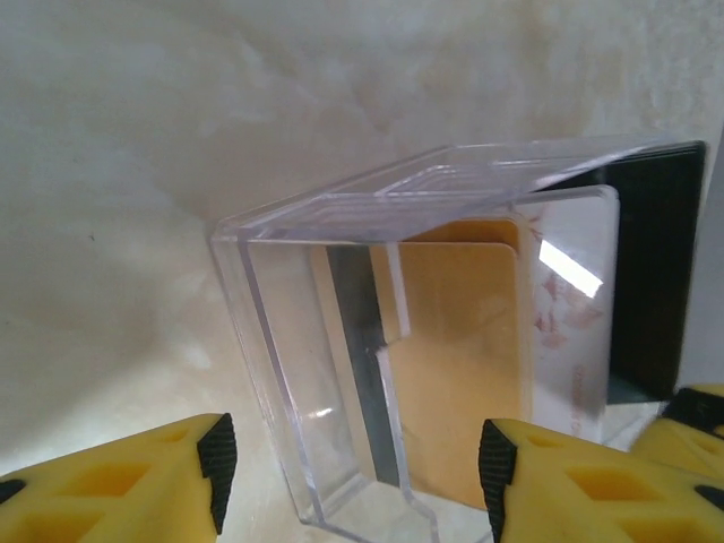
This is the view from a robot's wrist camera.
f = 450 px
The estimated depth of the spot at pixel (18, 242) from the camera is 3 inches.
Measured from the camera, the spot at pixel (565, 241) is 4 inches away.
Measured in 3D, the distance from the spot at pixel (292, 112) to the spot at pixel (227, 369) is 3 inches.
The distance from the camera to the spot at pixel (227, 369) is 5 inches.
